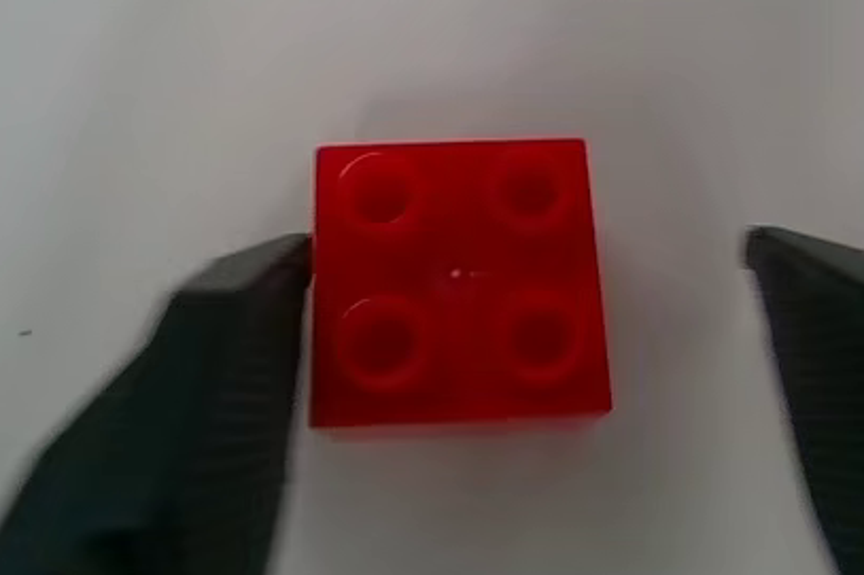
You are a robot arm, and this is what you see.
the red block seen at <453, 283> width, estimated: 3.1 cm
